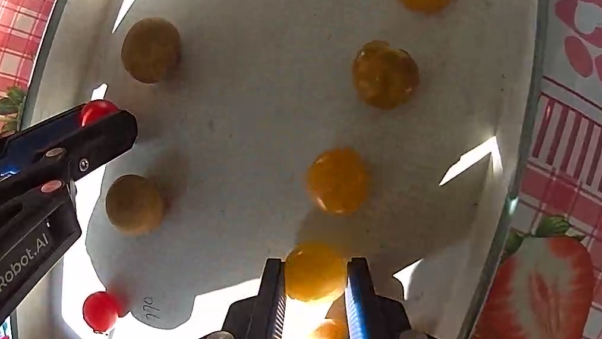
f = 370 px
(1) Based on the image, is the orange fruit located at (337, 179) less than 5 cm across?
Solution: Yes
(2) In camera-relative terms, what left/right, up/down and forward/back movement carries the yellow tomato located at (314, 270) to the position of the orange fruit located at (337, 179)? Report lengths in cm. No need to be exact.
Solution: 1 cm to the right / 3 cm up / 0 cm back
